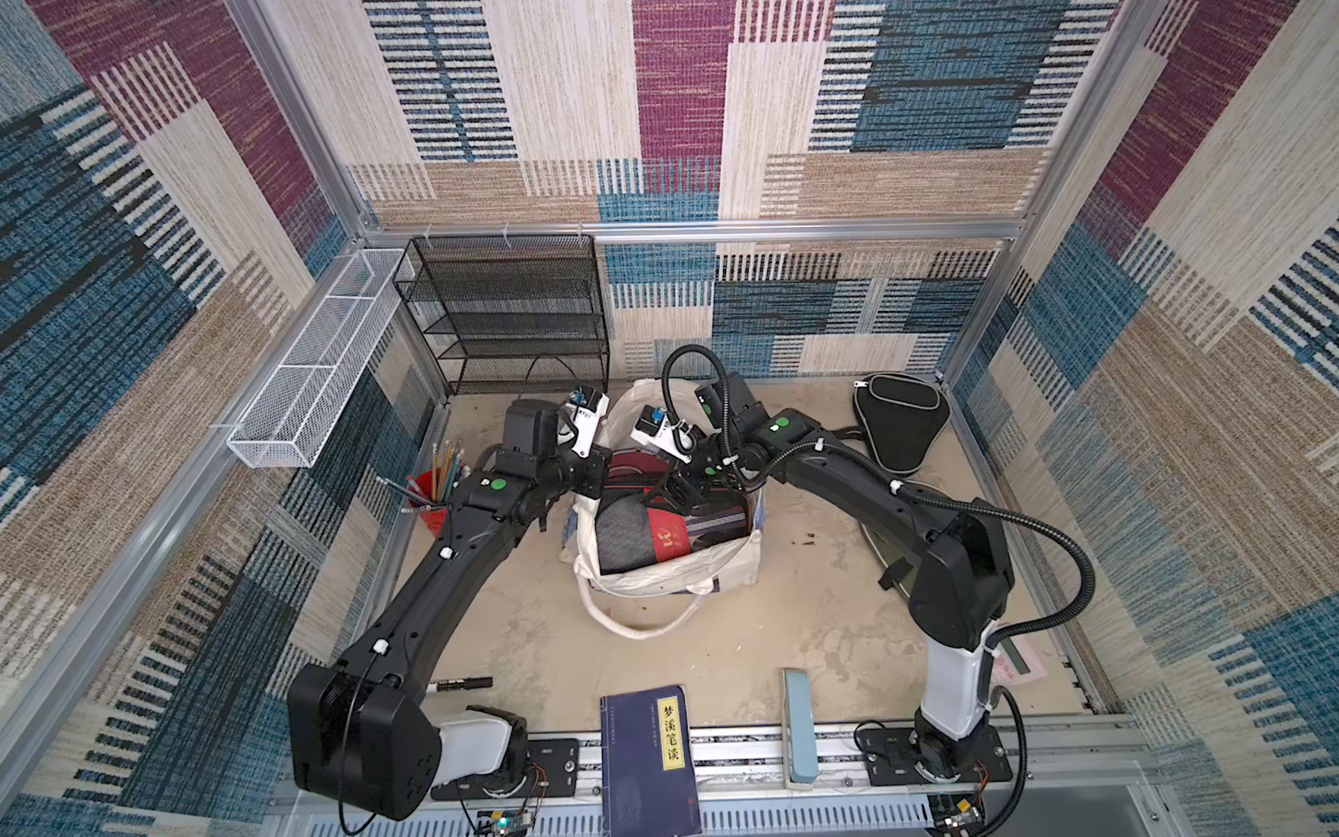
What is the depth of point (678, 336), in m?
1.179
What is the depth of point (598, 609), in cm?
78.2
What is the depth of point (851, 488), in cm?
56.0
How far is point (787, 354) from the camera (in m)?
1.225
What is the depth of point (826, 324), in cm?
116.3
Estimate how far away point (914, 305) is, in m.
1.125
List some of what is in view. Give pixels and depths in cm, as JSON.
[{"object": "black mesh shelf rack", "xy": [487, 311], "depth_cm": 111.5}]
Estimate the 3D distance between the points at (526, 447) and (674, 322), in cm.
63.2
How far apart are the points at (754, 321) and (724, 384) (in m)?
0.554
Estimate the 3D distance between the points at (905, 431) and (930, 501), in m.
0.618
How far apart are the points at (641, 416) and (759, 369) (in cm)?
60.6
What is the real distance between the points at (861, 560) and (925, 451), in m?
0.274
